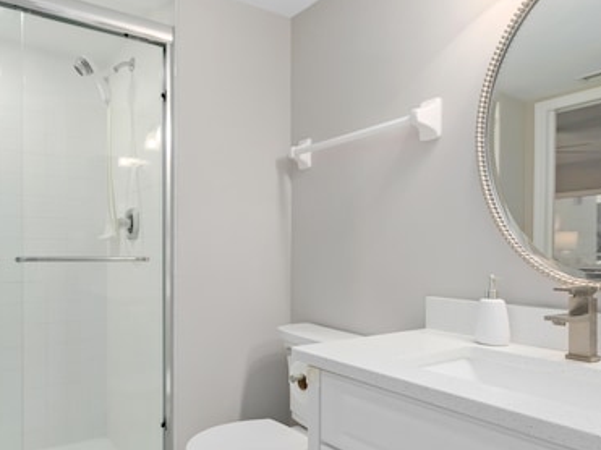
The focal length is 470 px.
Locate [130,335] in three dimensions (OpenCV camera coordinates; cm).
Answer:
(-74, 48, 193)

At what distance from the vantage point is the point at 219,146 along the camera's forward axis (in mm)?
1949

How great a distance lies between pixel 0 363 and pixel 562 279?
196cm

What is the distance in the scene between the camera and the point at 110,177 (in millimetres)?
1964

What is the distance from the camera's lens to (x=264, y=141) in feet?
6.90

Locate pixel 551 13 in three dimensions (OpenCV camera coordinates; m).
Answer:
(0.63, -0.54, 1.37)

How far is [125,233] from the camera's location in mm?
1943

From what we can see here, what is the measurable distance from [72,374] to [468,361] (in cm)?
168

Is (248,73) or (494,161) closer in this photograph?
(494,161)

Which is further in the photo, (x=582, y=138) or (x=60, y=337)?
(x=60, y=337)

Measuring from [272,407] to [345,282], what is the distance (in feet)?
2.24

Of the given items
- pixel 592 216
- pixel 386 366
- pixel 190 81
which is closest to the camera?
pixel 386 366

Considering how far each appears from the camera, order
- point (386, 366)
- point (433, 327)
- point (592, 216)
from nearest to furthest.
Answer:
point (386, 366) → point (592, 216) → point (433, 327)

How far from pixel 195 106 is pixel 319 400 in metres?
1.27

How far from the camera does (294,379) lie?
169 centimetres

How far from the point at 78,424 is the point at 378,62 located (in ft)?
6.51

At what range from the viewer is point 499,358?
48.7 inches

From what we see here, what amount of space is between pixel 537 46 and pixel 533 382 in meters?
0.87

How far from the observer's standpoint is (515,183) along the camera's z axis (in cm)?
141

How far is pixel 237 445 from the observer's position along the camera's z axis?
1.46m

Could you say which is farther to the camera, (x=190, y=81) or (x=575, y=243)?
(x=190, y=81)

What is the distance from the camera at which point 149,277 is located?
73.7 inches

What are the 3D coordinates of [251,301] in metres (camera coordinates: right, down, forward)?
(-0.22, 0.34, 2.02)
